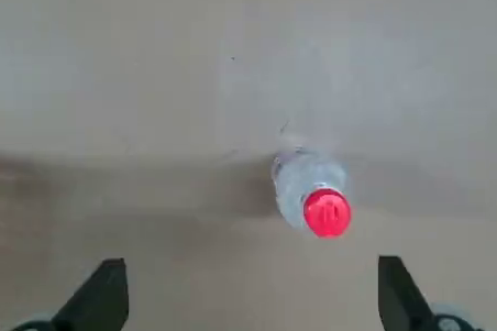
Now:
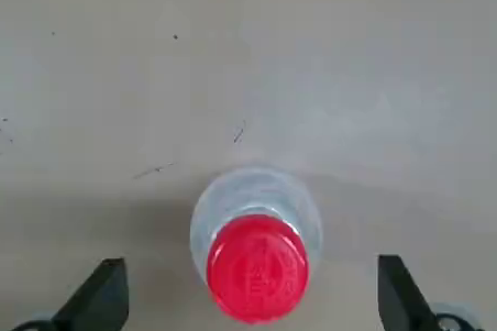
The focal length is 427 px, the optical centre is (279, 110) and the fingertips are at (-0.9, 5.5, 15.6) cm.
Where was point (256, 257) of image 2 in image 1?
[327, 208]
